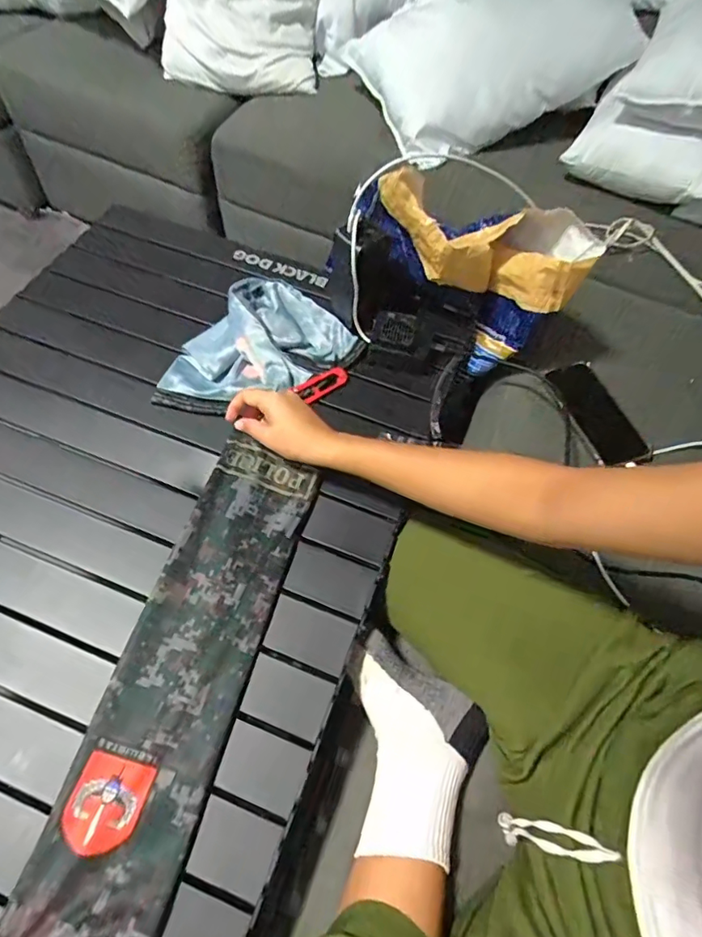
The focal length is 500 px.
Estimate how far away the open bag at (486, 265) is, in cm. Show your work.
Opposite edges: (377, 174), (509, 357)
Actual size: about 30.1 cm
Size in the image = sqrt((509 - 377)^2 + (357 - 174)^2) = 226 px
Distance from the camera = focal length * actual size / size in the image = 500 * 30.1 / 226 = 66.6 cm
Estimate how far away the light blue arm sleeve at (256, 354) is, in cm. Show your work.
Opposite edges: (151, 401), (341, 321)
Actual size: about 26.2 cm
Size in the image = sqrt((341 - 151)^2 + (401 - 321)^2) = 206 px
Distance from the camera = focal length * actual size / size in the image = 500 * 26.2 / 206 = 63.6 cm
